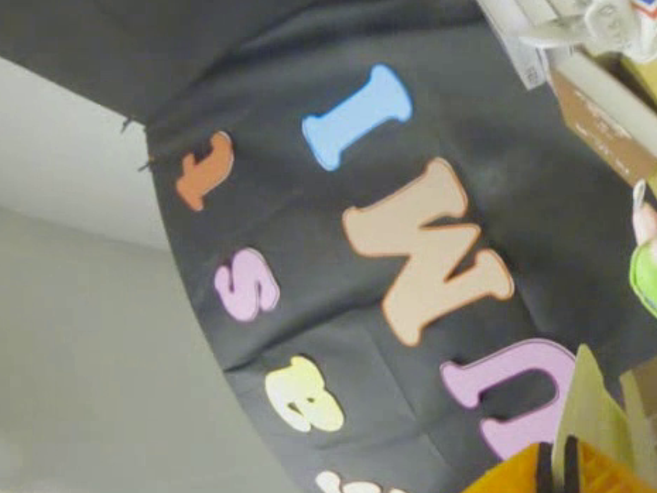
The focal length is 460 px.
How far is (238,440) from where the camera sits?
1492mm

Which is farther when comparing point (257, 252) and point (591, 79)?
point (257, 252)

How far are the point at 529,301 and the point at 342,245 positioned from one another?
0.491 meters

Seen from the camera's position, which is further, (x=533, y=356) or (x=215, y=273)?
(x=215, y=273)

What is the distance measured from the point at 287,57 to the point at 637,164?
1.104 m

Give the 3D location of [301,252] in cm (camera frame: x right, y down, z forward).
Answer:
(-7.4, 1.6, 126.0)

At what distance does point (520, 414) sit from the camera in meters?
0.941

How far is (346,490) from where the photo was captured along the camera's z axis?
1.249 meters

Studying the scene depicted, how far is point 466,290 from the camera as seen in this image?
100.6 centimetres

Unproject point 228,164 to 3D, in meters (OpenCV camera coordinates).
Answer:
(-0.340, -0.284, 1.443)

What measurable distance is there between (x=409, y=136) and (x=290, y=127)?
38.5cm

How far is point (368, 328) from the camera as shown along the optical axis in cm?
114.7

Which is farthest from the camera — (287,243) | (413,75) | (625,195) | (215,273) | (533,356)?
(215,273)

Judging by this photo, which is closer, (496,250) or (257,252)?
(496,250)

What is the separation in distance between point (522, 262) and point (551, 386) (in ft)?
1.098

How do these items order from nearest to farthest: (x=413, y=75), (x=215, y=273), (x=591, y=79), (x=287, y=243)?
(x=591, y=79)
(x=413, y=75)
(x=287, y=243)
(x=215, y=273)

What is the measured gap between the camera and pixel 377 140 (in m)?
1.130

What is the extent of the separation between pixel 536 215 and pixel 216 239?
3.228 ft

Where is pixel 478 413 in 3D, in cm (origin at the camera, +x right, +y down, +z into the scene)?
(32.6, 45.5, 99.5)

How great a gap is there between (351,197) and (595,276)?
2.074 ft

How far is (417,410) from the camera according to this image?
1082 mm

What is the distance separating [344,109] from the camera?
1183mm

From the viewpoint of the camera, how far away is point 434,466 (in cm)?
106.7
